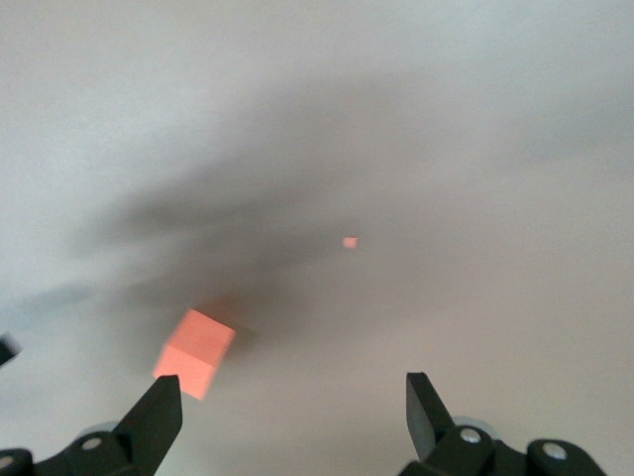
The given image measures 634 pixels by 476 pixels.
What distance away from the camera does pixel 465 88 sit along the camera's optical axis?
313 mm

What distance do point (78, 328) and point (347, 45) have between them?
0.445m

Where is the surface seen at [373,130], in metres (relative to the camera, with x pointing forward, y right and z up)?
(0.341, 0.048, 0.097)

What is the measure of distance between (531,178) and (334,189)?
17.6 centimetres

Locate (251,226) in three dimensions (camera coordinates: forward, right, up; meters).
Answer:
(0.407, -0.073, 0.014)

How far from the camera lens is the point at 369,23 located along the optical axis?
1.000ft

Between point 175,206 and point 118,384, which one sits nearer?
point 175,206

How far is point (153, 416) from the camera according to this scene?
12.4 cm

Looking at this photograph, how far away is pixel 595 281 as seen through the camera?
365 mm

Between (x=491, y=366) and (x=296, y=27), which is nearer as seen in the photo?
(x=296, y=27)

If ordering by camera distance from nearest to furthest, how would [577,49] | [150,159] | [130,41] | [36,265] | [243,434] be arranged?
[577,49] → [130,41] → [150,159] → [36,265] → [243,434]

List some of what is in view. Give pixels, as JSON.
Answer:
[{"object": "orange block", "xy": [194, 352]}]

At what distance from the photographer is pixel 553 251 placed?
1.180 feet

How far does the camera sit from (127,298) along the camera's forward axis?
45.8cm

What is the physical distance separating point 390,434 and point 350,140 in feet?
1.287

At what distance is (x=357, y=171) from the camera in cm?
36.0

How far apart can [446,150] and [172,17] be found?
26.5 cm

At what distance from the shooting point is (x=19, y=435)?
53.0 cm
